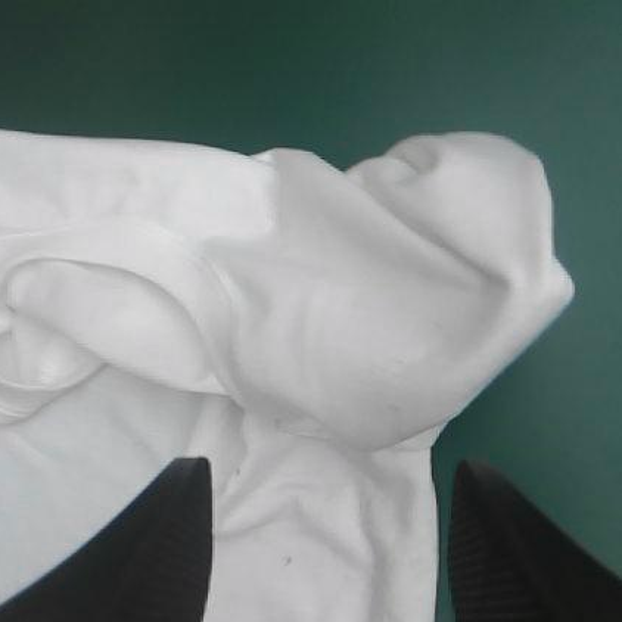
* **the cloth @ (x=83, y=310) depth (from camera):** 12.2 inches
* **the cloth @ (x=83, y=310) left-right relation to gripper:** left
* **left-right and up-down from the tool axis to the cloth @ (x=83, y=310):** 4.1 inches to the left, 1.3 inches down
